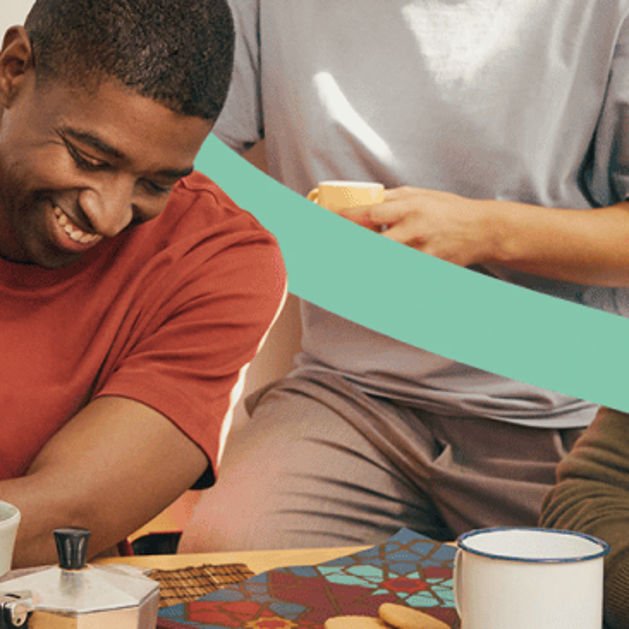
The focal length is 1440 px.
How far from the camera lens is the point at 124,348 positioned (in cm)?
140

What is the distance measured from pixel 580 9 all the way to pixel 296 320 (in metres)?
0.61

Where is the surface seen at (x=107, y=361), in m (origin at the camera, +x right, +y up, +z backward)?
(-0.20, -0.04, -1.39)

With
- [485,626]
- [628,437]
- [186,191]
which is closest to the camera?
[485,626]

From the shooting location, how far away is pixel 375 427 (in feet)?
6.45

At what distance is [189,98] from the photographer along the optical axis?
4.27 feet

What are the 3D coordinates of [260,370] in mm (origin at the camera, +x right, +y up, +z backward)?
(-78, -80, -2120)

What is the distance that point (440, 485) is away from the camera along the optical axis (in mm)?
1982

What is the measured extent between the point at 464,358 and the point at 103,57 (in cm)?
79

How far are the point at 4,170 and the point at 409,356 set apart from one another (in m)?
0.76

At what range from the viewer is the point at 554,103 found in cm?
192

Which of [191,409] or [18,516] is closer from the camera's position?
[18,516]

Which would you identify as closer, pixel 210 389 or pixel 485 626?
pixel 485 626

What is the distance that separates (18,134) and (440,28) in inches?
30.3

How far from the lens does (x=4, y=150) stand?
1371 mm

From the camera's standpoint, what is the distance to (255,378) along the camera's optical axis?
2.13 meters

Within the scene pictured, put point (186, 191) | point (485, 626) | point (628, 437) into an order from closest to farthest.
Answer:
point (485, 626) → point (628, 437) → point (186, 191)

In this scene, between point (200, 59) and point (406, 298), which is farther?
point (406, 298)

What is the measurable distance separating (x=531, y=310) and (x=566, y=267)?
94 mm

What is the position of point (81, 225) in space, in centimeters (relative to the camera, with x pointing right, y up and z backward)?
(-21, 8, -134)

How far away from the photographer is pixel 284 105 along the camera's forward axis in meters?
1.99

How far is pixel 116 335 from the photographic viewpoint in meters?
1.39

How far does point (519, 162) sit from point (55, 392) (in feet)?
2.66
